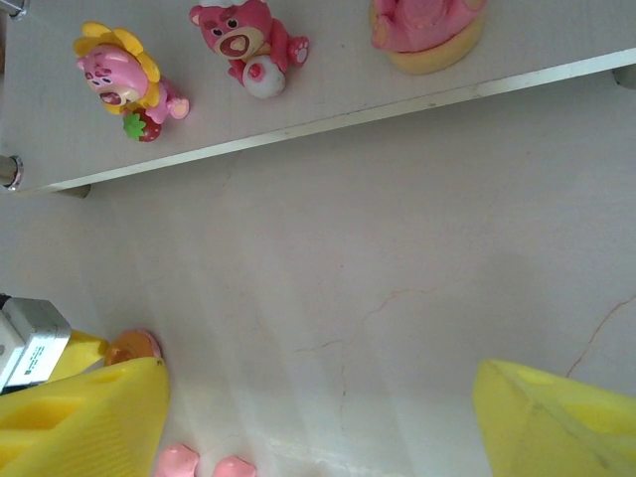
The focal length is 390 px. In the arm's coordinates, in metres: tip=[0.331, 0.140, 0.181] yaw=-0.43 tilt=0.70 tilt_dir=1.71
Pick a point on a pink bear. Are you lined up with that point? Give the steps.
Pink bear: pixel (409, 25)
Spot straight below the gripper: (430, 319)
Error right in the picture: about 0.009 m (measured parallel to the ground, though from here the point appears left of the landing spot)
Error up in the picture: about 0.134 m
Picture right, in the arm's axes = (cos(yaw), sin(yaw)) = (cos(-0.43), sin(-0.43)) = (0.909, -0.417)
Picture up, in the arm's axes = (-sin(yaw), cos(yaw)) = (0.417, 0.909)
Move = error right * picture right + error up * picture up = 0.009 * (0.909, -0.417) + 0.134 * (0.417, 0.909) = (0.064, 0.118) m
New position = tip + move = (0.331, 0.140) + (0.064, 0.118) = (0.395, 0.258) m
Length of the move = sqrt(0.064^2 + 0.118^2) = 0.134 m
Lined up (within 0.02 m)? 0.134 >= 0.02, so no
